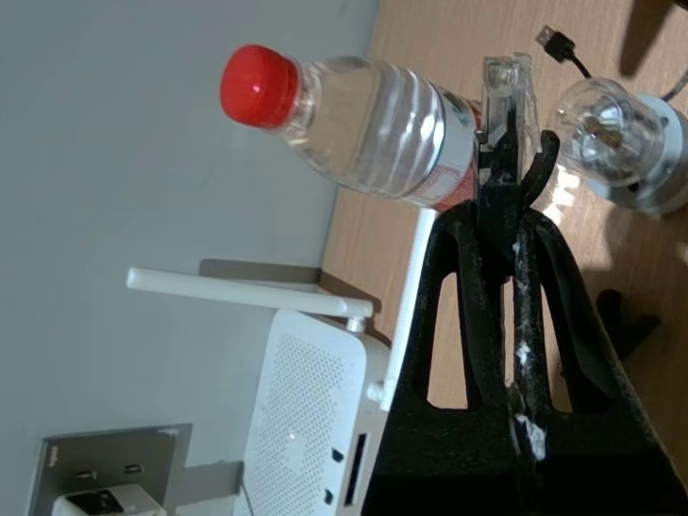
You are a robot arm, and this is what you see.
<question>Along the viewing direction, how far away is the grey wall socket at (119, 451)? Reply in plain English.</question>
<answer>The grey wall socket at (119, 451) sits about 47 cm away.</answer>
<question>I need to know: is the spot at (377, 373) over 90 cm from the camera?</question>
<answer>no</answer>
<question>What is the Euclidean distance between the grey wall socket at (119, 451) and the white router at (307, 441)? Reply in plain English.</question>
<answer>~13 cm</answer>
<question>Guess how far the white router at (307, 441) is from the lens. Reply in plain English.</question>
<answer>About 48 cm from the camera.</answer>
<question>Report the depth value at the spot at (68, 192). Reply in plain English.</question>
<answer>About 44 cm.</answer>
<question>Which is further into the scene, the spot at (151, 158) or the spot at (378, 119)? Reply in plain English.</question>
<answer>My answer is the spot at (151, 158).</answer>
